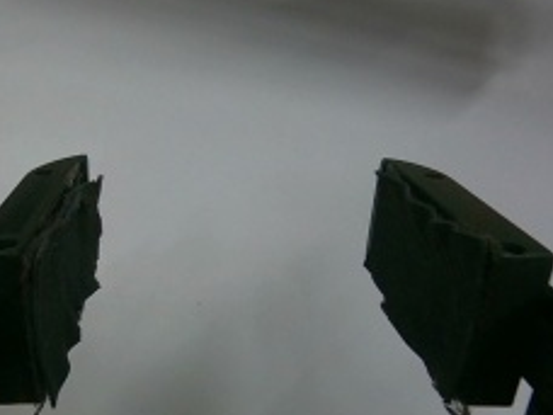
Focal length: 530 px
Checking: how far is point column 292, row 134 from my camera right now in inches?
9.1
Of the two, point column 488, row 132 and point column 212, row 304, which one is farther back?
point column 488, row 132
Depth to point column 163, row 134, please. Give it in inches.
8.8
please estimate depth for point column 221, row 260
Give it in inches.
7.4
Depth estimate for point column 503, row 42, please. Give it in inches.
11.5
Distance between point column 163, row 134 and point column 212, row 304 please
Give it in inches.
3.3
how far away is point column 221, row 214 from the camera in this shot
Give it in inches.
7.9
